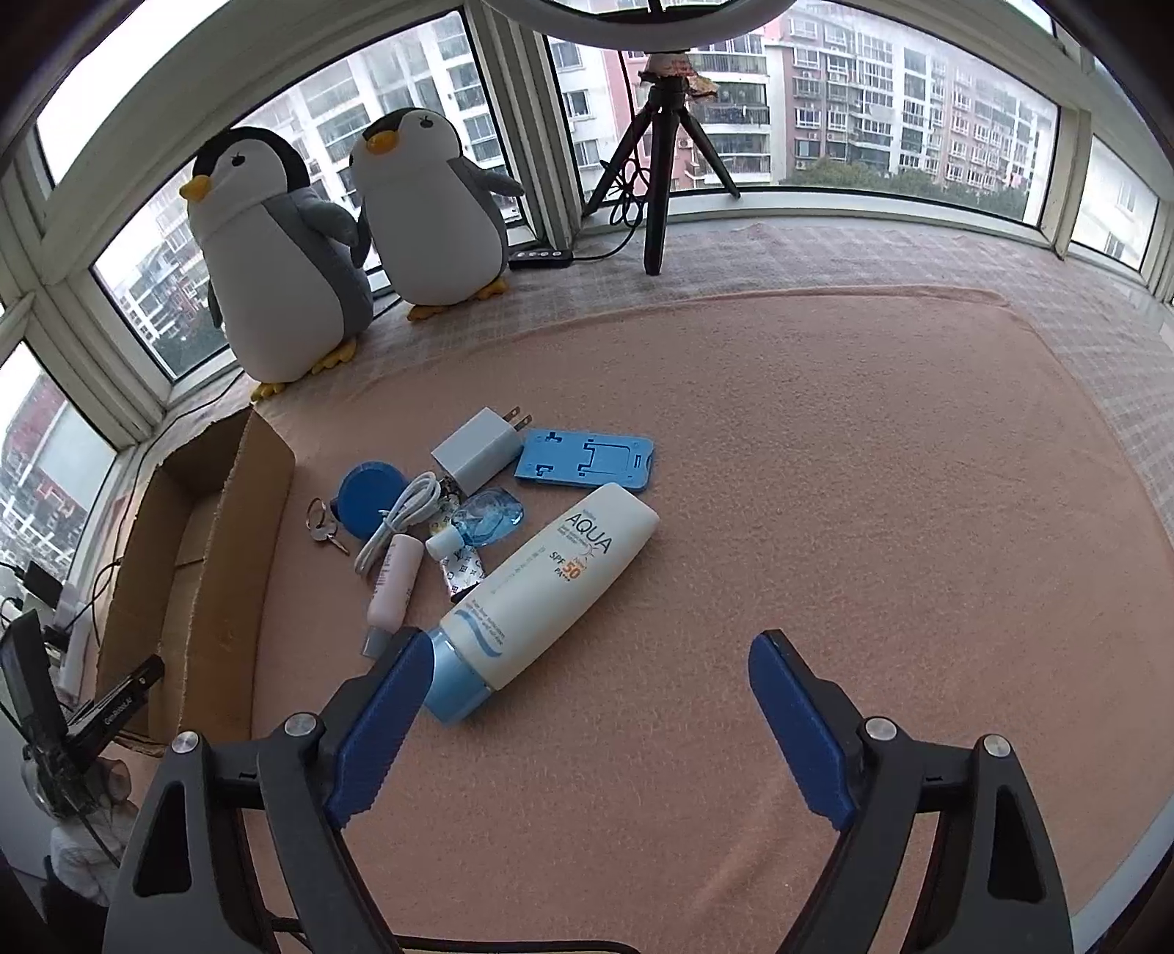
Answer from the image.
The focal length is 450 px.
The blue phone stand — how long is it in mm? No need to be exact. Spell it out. seventy-eight millimetres
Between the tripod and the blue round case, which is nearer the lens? the blue round case
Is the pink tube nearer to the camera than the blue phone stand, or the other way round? the pink tube
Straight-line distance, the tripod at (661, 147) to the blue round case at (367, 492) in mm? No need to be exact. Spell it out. three hundred sixty-nine millimetres
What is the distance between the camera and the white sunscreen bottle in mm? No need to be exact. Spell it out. two hundred one millimetres
